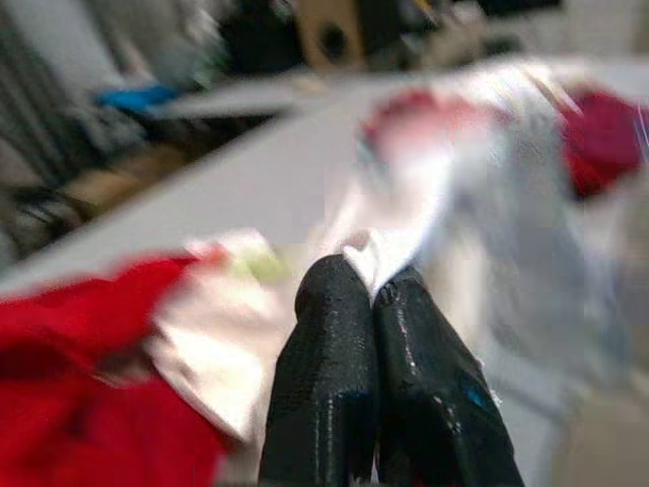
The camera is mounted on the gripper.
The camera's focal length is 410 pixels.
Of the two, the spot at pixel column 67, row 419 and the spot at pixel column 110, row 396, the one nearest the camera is the spot at pixel column 67, row 419.
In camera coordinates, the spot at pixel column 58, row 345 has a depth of 23.0 cm.
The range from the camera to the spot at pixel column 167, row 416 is 27.5 cm.
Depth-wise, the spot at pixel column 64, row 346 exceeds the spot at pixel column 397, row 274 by 15.1 cm.
